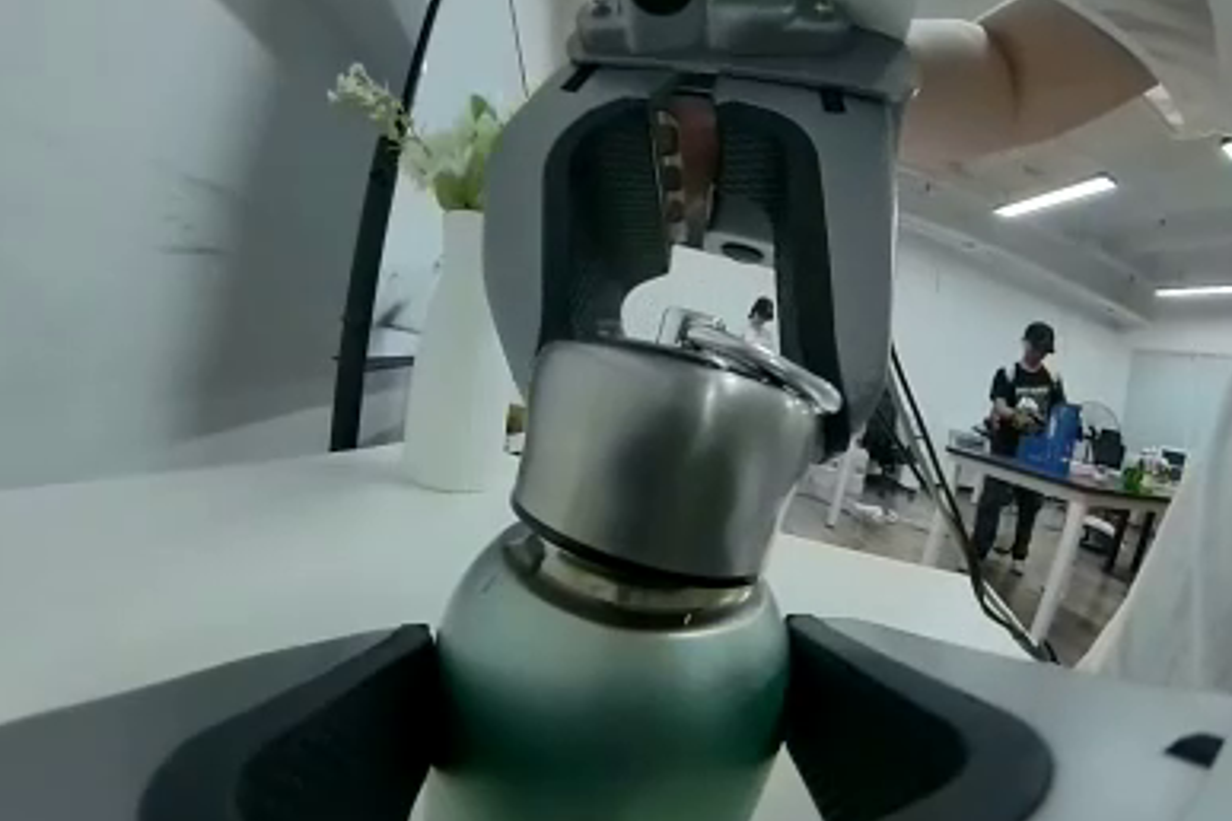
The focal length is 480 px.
Could you tell me whether the silver lid would fit into a gap 12 cm wide?
(A) Yes
(B) No
A
I want to know how far the silver lid is from the camera.
(A) 5 cm
(B) 8 cm
B
Estimate how far the green bottle @ (x=600, y=793) lies from the silver lid @ (x=663, y=447) in the physical scene.
(A) 10 cm
(B) 15 cm
(C) 7 cm
(D) 5 cm
C
Find the distance between the green bottle and the camera.
(A) 7 cm
(B) 5 cm
A
